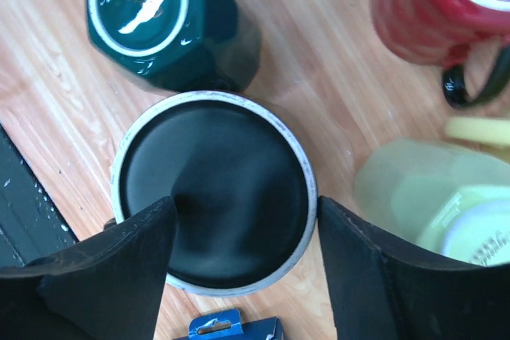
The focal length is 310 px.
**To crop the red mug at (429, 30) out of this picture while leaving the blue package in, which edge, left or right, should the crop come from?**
Right

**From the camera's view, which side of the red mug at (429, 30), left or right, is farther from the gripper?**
Right

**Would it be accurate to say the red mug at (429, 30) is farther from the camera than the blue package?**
No

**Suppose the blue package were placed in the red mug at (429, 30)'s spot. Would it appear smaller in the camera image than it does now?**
No

